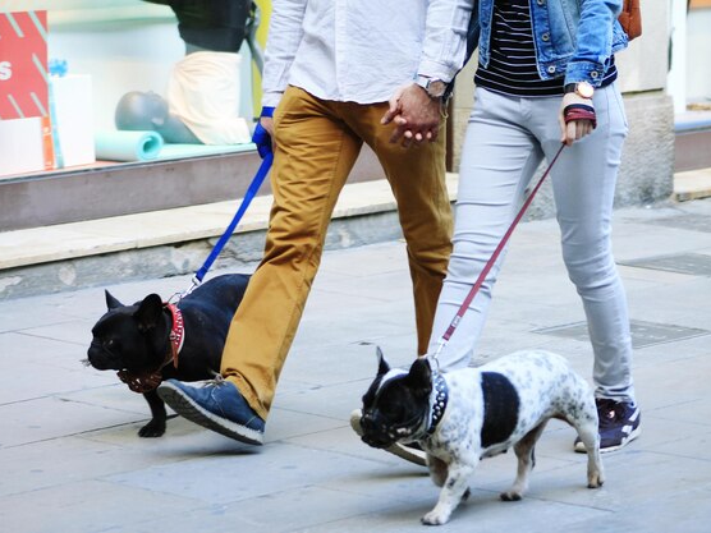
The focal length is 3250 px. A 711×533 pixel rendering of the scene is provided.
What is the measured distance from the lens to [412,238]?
11.2 metres

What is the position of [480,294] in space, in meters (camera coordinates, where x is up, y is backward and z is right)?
(-0.09, -9.93, 0.38)

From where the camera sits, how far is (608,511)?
30.1 ft

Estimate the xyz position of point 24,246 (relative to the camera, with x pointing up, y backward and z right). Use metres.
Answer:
(0.11, -16.83, -1.71)

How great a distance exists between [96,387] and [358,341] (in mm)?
1805

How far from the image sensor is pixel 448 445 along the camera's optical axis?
344 inches

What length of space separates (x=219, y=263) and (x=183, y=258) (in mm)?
277

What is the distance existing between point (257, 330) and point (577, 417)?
163 cm

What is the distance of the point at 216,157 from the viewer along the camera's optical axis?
1961cm

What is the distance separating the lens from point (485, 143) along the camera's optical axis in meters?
10.1

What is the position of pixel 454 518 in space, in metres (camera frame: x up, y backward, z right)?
(-0.70, -9.09, 0.28)

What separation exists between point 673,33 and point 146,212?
23.7ft

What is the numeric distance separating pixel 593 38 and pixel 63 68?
9.31 meters

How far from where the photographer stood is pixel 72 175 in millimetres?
18361

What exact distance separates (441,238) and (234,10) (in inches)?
355

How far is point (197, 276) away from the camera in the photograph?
1154 centimetres

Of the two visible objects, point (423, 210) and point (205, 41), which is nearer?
point (423, 210)

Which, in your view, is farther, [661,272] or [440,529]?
[661,272]

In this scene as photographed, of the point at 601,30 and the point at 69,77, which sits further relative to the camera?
the point at 69,77

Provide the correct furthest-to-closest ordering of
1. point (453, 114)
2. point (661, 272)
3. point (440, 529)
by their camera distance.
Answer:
point (453, 114) > point (661, 272) > point (440, 529)

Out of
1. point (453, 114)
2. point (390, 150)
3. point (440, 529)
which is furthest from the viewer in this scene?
point (453, 114)

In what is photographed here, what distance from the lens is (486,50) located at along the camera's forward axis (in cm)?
1015

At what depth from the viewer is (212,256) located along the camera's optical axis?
11641mm
